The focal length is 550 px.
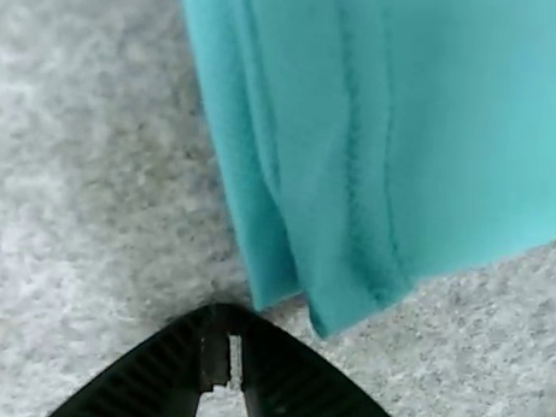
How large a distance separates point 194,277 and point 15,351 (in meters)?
0.041

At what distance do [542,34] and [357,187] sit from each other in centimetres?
4.2

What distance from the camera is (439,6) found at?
0.311 ft

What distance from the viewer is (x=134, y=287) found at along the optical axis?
110 mm

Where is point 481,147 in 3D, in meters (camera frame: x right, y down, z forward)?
(0.040, -0.012, 0.112)

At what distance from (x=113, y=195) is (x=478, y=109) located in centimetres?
7.0

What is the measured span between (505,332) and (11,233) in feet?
0.408

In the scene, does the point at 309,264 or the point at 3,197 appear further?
the point at 309,264

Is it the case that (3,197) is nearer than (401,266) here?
Yes

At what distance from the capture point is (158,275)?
0.361 ft

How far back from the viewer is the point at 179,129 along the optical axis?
0.093m

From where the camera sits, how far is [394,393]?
153mm

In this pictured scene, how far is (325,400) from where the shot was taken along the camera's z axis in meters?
0.095

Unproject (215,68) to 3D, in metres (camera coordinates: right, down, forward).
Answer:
(-0.010, -0.023, 0.089)

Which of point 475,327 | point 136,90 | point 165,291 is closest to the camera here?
point 136,90

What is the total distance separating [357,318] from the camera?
0.124 metres

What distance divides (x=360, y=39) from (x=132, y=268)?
0.197 feet

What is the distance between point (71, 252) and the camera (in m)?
0.102

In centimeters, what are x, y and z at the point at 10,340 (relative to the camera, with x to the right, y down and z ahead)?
(-5.5, 2.7, 10.9)

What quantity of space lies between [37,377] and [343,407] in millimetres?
68

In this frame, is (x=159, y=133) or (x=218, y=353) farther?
(x=218, y=353)

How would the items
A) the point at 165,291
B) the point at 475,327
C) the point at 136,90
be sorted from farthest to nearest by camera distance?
the point at 475,327 > the point at 165,291 > the point at 136,90

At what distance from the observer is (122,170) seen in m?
0.095
